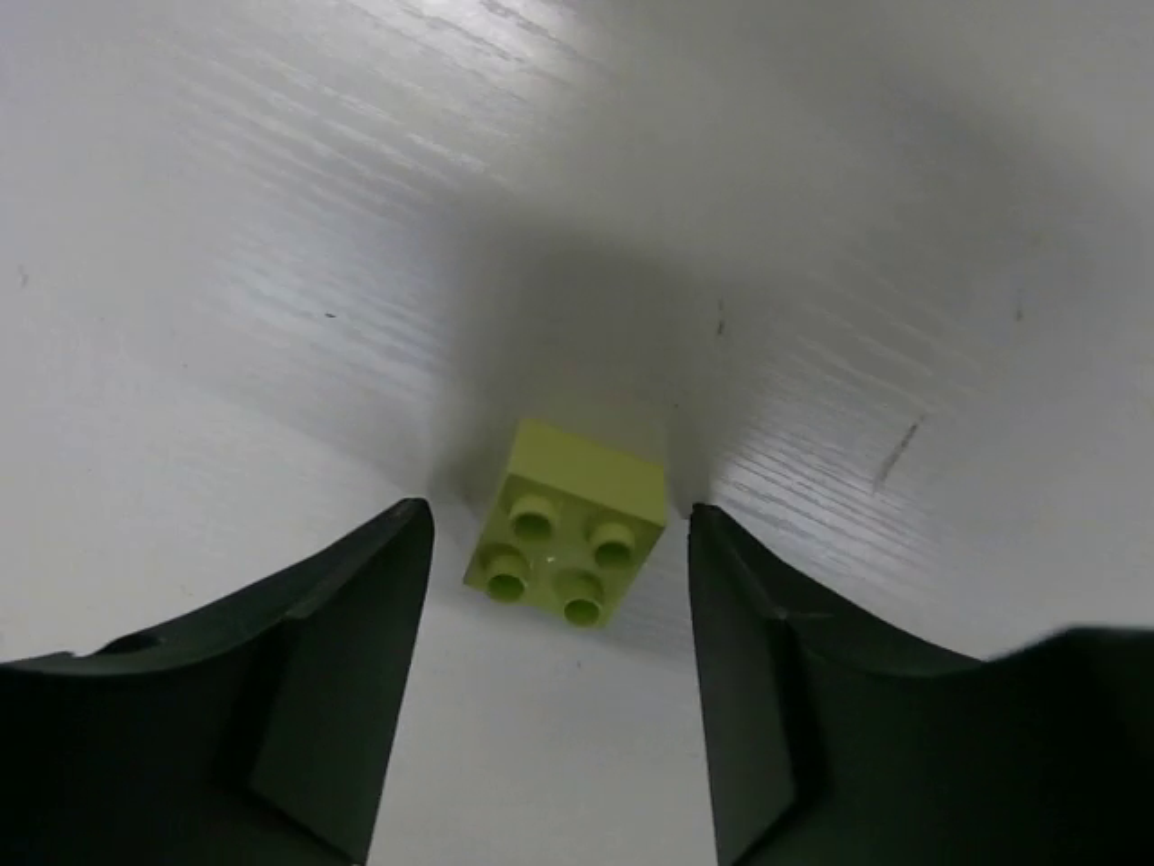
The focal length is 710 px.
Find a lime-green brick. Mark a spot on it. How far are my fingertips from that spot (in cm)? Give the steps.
Where the fingertips would meet: at (548, 519), depth ≈ 14.9 cm
Lime-green brick: at (574, 524), depth ≈ 13.3 cm
Forward = object depth - fingertip depth = 13.3 - 14.9 = -1.6 cm
Right of the fingertips ≈ 0.6 cm
Down from the fingertips ≈ -0.1 cm
Total distance = √(forward² + right² + down²) = √((-1.6)² + 0.6² + (-0.1)²) = 1.7 cm
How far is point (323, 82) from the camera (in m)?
0.11
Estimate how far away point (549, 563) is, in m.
0.14
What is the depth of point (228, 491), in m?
0.16
